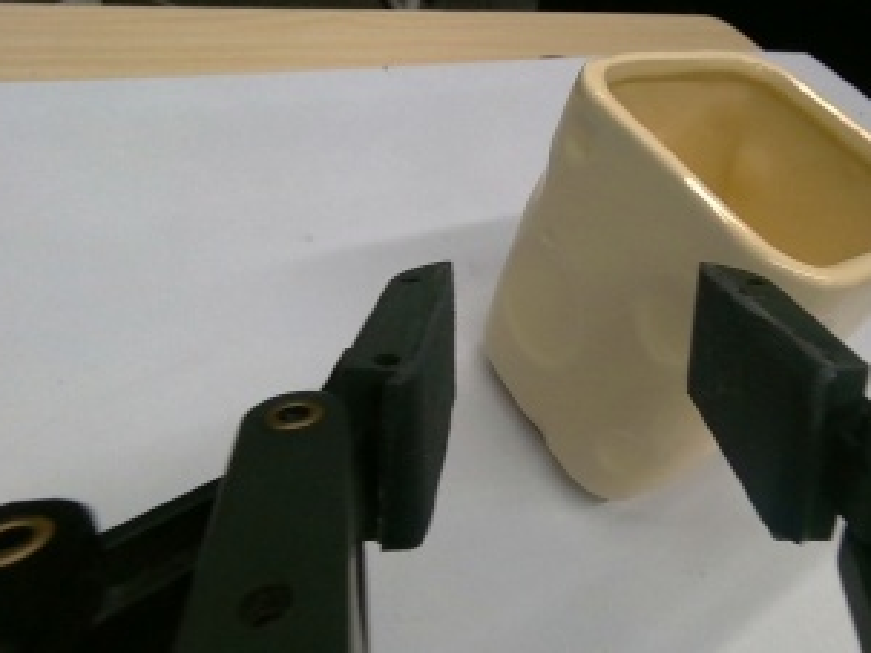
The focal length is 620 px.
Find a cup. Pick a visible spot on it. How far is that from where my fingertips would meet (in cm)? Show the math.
Where the fingertips would meet: pixel (588, 343), depth ≈ 11.2 cm
Cup: pixel (674, 199), depth ≈ 13.0 cm
Forward = object depth - fingertip depth = 13.0 - 11.2 = 1.8 cm
Right of the fingertips ≈ 2.0 cm
Down from the fingertips ≈ -2.9 cm
Total distance = √(forward² + right² + down²) = √(1.8² + 2.0² + (-2.9)²) = 4.0 cm
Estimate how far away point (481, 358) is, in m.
0.220
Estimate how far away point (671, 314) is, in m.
0.140
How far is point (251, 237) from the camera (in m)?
0.223
